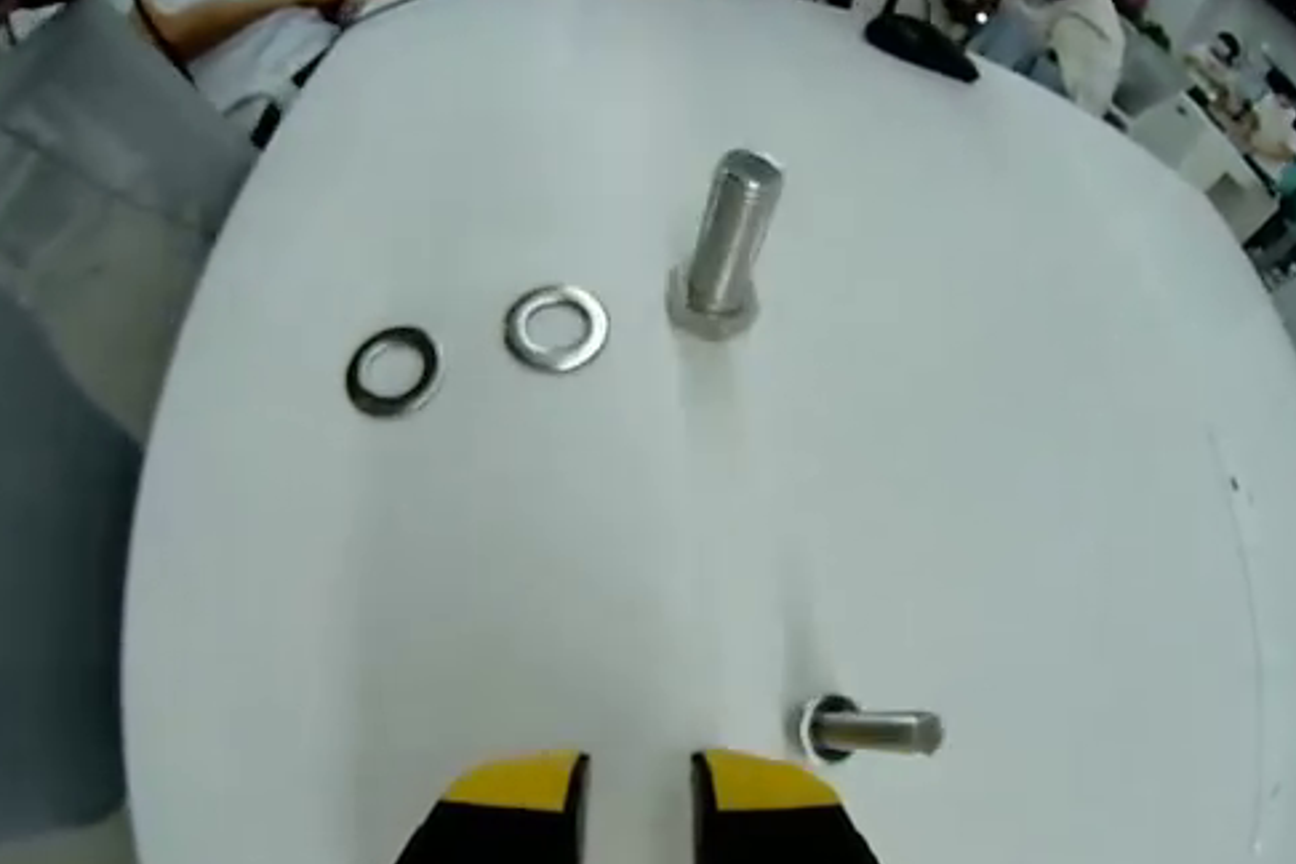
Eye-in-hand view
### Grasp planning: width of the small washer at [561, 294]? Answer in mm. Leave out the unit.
35

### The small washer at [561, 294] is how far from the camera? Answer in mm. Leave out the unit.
190

